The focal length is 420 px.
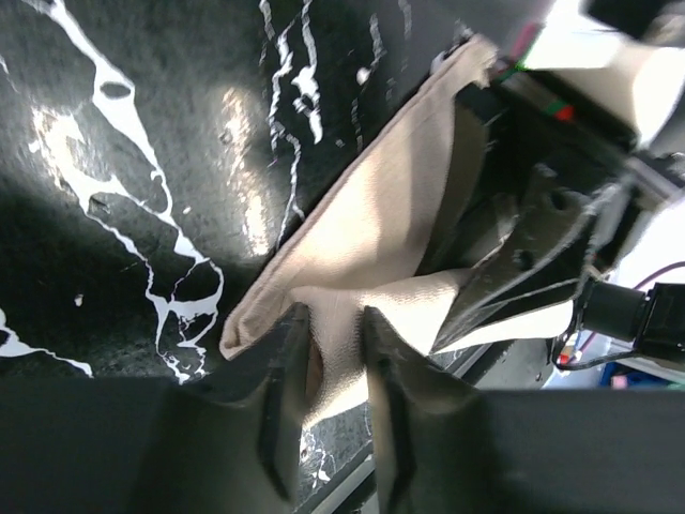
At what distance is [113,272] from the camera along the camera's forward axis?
0.119m

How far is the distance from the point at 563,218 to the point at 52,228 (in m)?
0.147

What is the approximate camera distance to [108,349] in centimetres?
12.3

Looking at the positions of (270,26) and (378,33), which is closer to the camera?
(270,26)

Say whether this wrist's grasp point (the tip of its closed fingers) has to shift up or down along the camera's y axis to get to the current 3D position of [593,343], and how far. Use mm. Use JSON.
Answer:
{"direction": "down", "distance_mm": 102}

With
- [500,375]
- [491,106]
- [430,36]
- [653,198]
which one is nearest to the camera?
[653,198]

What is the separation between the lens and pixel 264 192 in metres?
0.150

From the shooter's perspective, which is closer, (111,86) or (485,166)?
(111,86)

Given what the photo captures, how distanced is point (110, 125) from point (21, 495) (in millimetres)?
104

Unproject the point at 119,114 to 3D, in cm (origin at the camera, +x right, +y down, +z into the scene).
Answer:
(-6.0, -3.9, 11.0)

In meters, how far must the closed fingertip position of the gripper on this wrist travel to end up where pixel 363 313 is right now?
0.009

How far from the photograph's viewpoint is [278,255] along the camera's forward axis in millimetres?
161

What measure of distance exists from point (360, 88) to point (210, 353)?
4.71 inches

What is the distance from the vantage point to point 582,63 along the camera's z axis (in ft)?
0.339

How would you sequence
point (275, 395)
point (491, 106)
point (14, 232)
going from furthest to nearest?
point (491, 106) > point (14, 232) > point (275, 395)

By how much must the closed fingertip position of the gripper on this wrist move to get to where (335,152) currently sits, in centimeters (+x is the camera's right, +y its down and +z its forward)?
(-0.2, -6.3, 2.1)

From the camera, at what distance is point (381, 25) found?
17.1cm

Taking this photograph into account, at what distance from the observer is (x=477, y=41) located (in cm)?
21.8

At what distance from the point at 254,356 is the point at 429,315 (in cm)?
10.3

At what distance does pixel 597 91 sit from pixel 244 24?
110 millimetres

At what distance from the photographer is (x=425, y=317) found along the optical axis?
17.9 cm

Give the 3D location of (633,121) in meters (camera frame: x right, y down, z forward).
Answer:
(0.085, -0.041, 0.122)

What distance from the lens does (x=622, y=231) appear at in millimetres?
157

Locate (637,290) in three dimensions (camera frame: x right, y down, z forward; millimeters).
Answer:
(336, 34, 473)

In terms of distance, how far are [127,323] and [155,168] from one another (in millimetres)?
47

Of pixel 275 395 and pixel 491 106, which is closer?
pixel 275 395

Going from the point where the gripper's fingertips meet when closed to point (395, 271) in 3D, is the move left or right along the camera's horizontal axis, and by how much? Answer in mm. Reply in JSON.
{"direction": "right", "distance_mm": 28}
